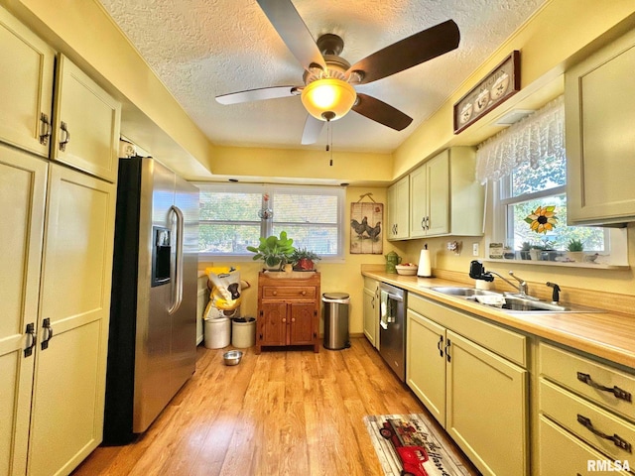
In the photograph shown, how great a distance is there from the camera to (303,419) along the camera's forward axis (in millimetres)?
1964

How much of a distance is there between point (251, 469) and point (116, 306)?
3.98 feet

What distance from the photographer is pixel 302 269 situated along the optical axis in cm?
343

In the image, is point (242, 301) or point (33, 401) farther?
point (242, 301)

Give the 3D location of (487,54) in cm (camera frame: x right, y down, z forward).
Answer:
(104, -113, 172)

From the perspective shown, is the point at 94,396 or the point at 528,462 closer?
the point at 528,462

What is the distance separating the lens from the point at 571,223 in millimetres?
1310

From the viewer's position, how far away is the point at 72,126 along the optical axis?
1.33m

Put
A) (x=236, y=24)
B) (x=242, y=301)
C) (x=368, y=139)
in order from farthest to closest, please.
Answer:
(x=242, y=301) → (x=368, y=139) → (x=236, y=24)

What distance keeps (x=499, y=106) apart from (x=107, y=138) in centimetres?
229

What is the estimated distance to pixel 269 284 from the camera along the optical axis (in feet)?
10.5

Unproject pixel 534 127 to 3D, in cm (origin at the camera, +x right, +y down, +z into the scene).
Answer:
(136, -69, 176)

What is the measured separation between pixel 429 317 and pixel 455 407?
54 centimetres

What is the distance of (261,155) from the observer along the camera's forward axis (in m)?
3.42

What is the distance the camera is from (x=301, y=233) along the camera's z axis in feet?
12.5

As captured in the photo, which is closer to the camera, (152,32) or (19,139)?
(19,139)

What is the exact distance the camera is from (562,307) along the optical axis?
1.51 meters

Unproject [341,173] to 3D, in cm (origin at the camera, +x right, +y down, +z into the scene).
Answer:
(30, -81, 351)

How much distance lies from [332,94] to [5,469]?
2.14 m

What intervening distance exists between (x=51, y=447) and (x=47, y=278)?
78cm

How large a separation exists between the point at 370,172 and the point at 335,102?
2113mm

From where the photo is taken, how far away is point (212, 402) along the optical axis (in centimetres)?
218

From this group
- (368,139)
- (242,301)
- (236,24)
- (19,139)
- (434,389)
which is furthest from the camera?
(242,301)
